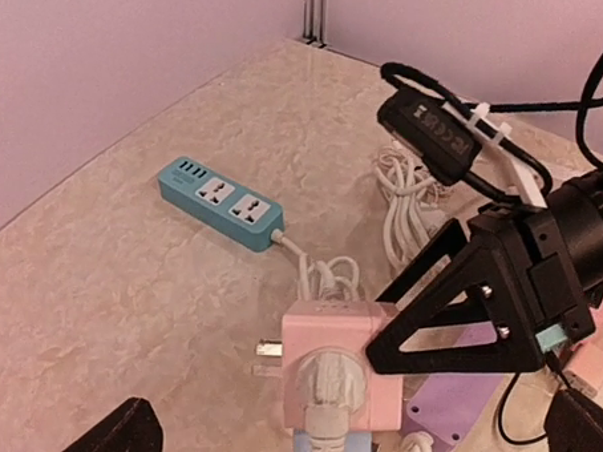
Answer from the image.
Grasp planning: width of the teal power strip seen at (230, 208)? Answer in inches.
~2.2 inches.

